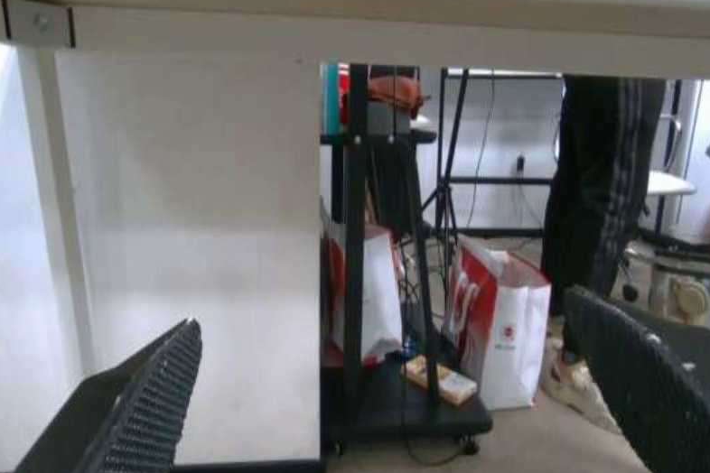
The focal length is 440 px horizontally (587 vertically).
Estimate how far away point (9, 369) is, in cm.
84.3
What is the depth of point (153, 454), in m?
0.091
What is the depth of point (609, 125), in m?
1.206
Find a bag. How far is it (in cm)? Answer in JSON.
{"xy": [495, 322], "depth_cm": 115.5}
